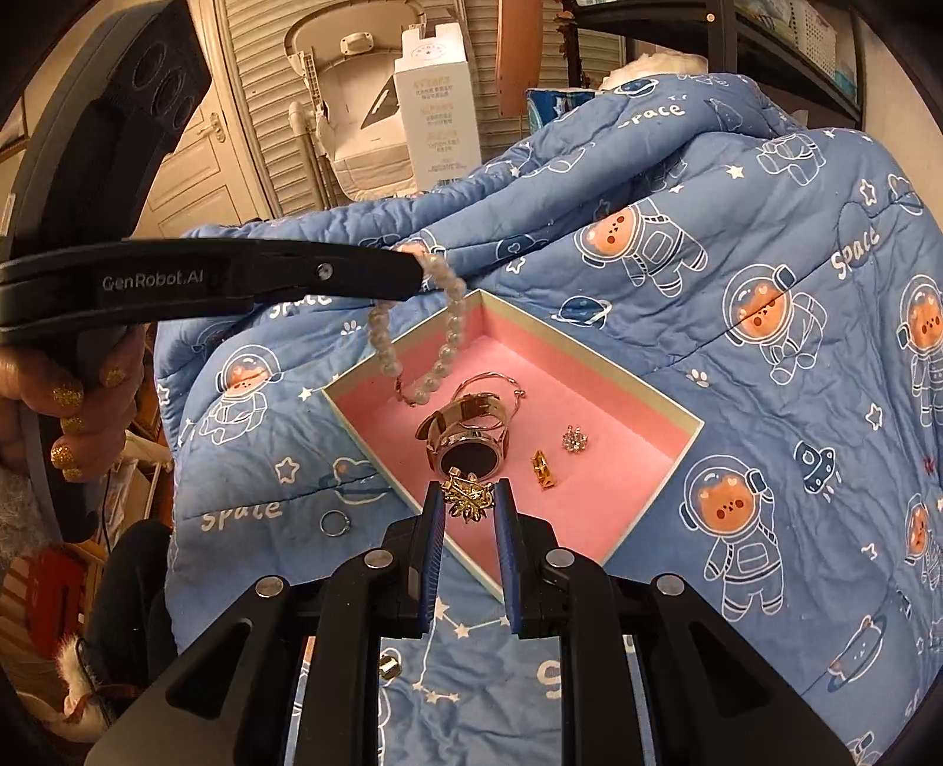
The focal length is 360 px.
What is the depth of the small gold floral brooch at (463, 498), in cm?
12.8
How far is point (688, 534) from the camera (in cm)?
18.5
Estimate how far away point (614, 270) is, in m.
0.277
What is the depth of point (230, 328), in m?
0.329
